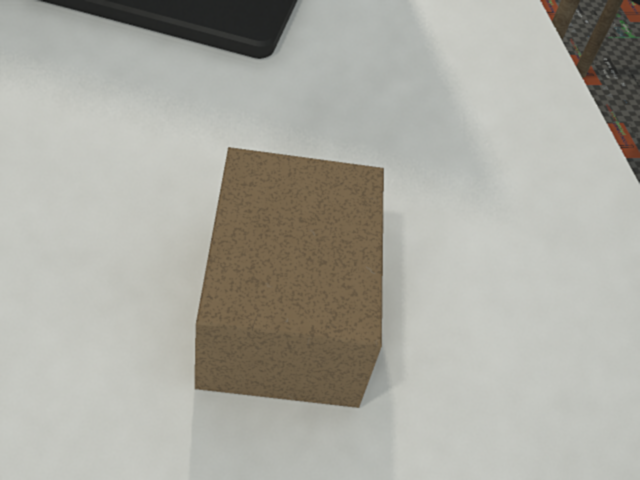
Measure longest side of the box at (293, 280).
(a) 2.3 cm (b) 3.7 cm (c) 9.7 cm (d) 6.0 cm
(c)
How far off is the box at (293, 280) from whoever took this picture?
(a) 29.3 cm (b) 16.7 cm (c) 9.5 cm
(a)
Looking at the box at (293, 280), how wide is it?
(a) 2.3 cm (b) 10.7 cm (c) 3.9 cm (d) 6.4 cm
(d)
